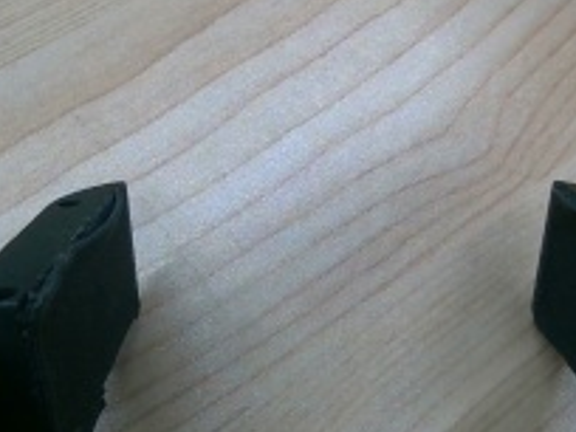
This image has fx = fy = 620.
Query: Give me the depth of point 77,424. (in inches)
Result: About 3 inches.
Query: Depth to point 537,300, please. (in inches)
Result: About 4 inches.
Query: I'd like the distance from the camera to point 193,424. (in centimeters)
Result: About 9 centimeters.
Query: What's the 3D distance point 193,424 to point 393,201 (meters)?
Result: About 0.05 meters.
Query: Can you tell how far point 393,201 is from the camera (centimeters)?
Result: About 11 centimeters.
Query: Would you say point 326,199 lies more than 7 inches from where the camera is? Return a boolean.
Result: False
